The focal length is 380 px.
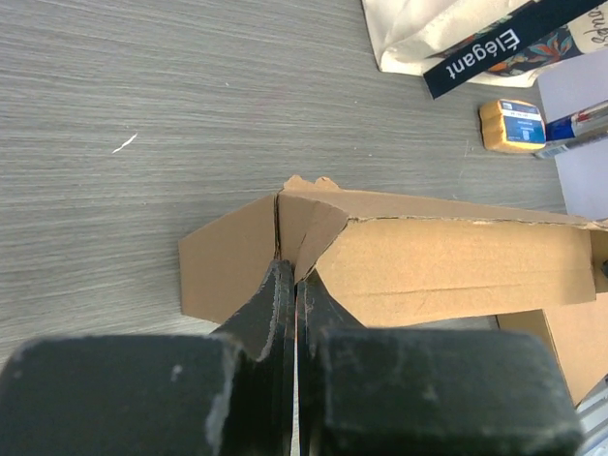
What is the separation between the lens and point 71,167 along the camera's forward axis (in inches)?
11.13

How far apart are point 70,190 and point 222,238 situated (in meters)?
0.146

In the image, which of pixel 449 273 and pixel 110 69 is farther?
pixel 110 69

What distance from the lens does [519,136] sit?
537 mm

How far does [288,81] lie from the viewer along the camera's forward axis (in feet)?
1.298

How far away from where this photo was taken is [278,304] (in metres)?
0.102

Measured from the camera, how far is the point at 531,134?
1.818 ft

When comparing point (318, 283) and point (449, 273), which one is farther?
point (449, 273)

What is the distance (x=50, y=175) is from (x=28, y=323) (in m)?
0.105

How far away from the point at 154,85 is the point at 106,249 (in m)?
0.146

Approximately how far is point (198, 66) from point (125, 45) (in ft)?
0.205

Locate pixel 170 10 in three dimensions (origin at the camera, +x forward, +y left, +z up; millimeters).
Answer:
(344, 122, 199)

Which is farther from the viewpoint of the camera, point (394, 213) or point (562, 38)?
point (562, 38)

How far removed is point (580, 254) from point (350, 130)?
0.250 metres

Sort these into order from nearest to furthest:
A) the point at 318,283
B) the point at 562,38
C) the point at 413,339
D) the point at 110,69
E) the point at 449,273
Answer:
the point at 413,339, the point at 318,283, the point at 449,273, the point at 110,69, the point at 562,38

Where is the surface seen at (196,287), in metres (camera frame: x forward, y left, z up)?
(0.270, 0.077, -0.042)

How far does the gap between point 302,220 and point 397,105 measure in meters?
0.378

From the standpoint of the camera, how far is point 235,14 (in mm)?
378

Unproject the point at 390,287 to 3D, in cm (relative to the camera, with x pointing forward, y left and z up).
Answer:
(19.7, -4.5, -3.1)

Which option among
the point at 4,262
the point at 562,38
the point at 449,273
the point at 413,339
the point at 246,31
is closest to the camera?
the point at 413,339

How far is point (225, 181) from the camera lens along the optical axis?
342mm

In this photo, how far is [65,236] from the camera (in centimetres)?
27.3

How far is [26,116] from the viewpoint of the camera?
274mm
